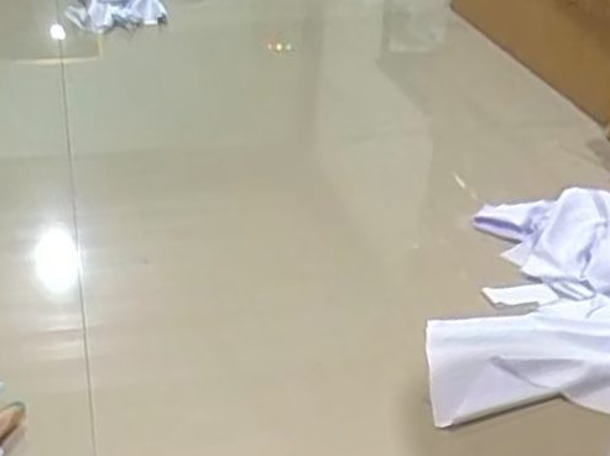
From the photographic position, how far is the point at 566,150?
1.178 m

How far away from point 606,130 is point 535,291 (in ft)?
1.446

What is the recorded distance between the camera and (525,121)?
127.7cm

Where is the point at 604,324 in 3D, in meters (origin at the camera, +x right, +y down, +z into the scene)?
(0.275, 0.089, 0.791)

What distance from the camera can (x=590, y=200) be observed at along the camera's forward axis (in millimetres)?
942

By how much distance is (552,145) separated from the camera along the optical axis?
123.7cm

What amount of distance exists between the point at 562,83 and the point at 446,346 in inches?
32.23

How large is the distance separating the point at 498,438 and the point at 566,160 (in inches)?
25.01

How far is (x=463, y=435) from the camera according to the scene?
0.668 m

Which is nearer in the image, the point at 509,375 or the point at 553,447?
the point at 553,447

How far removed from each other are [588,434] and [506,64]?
0.864 meters

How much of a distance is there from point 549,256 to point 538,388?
0.668ft

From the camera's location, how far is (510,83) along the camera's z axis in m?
1.373

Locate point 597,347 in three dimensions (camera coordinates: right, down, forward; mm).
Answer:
(261, 108, 768)

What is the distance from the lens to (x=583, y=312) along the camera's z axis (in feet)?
2.665

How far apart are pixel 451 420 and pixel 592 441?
0.110 meters

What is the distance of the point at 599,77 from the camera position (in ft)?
4.650

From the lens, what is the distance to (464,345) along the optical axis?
76.9 centimetres

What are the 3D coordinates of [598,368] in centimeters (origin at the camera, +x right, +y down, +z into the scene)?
(25.4, 12.3, 74.3)
